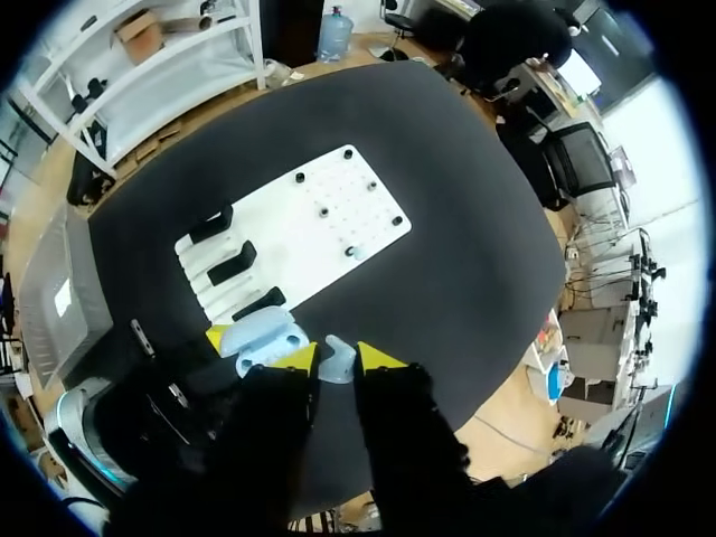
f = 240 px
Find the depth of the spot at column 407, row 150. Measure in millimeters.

354 mm

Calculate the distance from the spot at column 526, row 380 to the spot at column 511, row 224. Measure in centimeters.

145.8 cm

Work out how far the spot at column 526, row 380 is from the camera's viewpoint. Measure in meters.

1.093 m

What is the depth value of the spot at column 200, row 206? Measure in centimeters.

28.2 cm

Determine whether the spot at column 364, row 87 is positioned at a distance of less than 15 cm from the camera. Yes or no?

no

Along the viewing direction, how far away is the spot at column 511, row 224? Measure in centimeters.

37.5 cm

